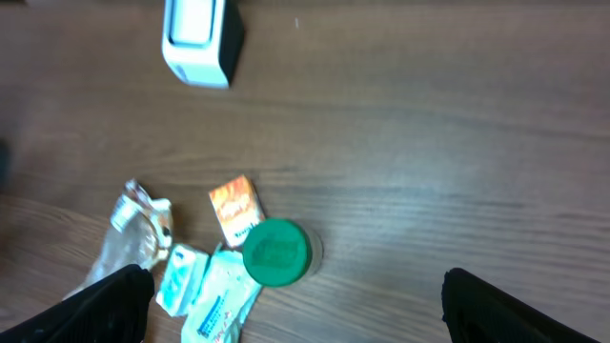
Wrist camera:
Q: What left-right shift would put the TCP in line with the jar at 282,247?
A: 20 millimetres left.
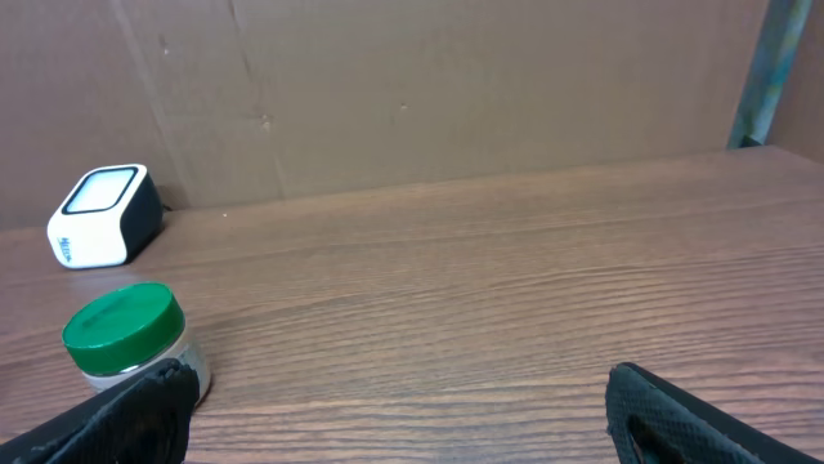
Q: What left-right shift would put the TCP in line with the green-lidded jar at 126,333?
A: 176 millimetres left.
